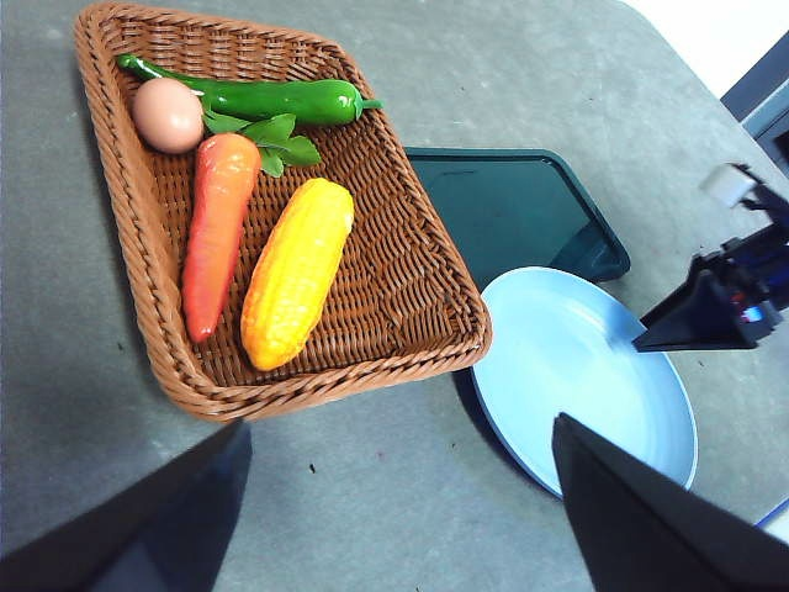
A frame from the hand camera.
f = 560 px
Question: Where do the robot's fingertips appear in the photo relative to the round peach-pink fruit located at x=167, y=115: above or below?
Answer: below

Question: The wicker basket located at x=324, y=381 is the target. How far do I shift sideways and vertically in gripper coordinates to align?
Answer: 0.040 metres left, 0.066 metres down

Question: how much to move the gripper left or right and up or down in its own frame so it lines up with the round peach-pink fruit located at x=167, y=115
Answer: 0.150 metres left, 0.054 metres up

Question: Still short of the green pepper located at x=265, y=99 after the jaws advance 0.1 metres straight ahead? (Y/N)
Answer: Y

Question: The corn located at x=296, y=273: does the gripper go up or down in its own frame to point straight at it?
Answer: down

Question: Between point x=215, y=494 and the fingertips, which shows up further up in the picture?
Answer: the fingertips

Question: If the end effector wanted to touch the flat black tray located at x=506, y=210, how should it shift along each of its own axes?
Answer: 0.096 metres right, 0.038 metres down, 0.423 metres forward

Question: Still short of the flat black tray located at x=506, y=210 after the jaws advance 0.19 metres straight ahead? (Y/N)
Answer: Y

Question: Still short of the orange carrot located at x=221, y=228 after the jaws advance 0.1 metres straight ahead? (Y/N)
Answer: Y

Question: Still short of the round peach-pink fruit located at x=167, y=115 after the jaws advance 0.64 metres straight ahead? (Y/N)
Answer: N

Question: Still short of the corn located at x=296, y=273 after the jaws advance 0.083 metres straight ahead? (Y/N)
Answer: Y

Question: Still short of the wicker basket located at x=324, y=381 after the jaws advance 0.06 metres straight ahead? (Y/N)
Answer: Y

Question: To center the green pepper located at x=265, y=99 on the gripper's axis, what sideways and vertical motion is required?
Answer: 0.100 metres left, 0.063 metres up

